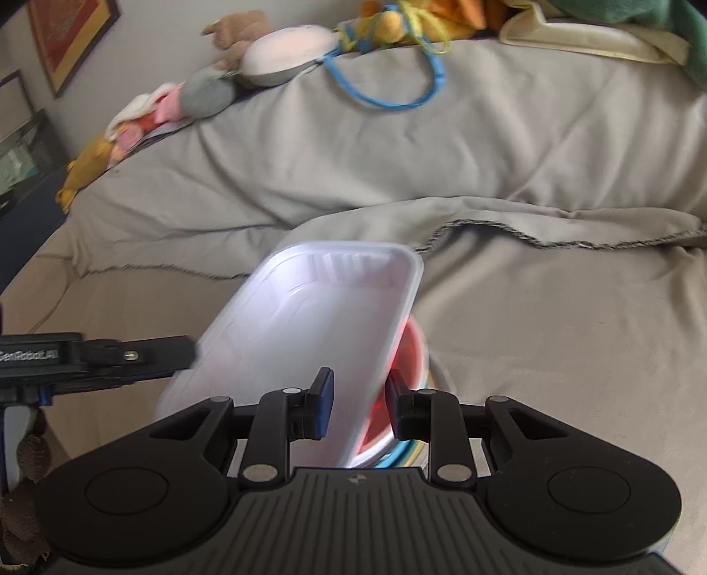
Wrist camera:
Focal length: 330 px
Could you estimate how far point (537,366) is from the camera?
28.0 cm
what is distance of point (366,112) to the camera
44.0 cm
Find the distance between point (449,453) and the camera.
6.3 cm
